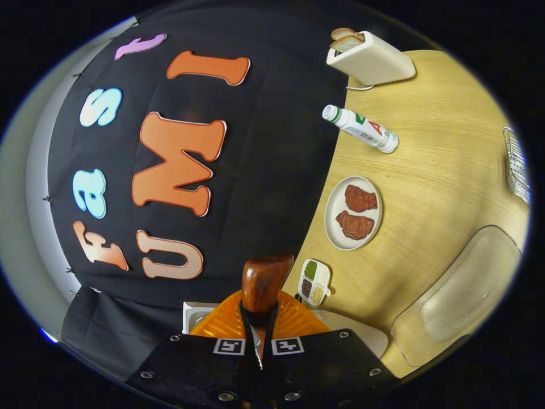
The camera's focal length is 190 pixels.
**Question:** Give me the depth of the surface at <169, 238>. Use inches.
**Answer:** Somewhere near 24.9 inches.

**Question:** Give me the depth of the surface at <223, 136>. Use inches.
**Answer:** Somewhere near 21.4 inches.

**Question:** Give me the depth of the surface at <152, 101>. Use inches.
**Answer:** Somewhere near 16.8 inches.

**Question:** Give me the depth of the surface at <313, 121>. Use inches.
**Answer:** Somewhere near 23.3 inches.

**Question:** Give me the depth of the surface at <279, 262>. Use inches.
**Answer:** Somewhere near 3.6 inches.

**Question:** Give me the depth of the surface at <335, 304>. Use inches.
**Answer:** Somewhere near 17.3 inches.

